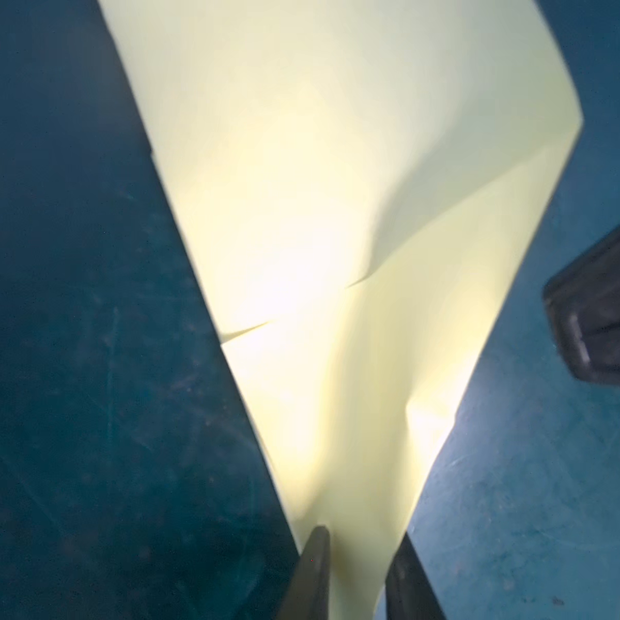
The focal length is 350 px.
**Depth to the paper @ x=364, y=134, please. Roughly is fine.**
10 cm

**pointing line of jaws within 5 cm of the paper**
no

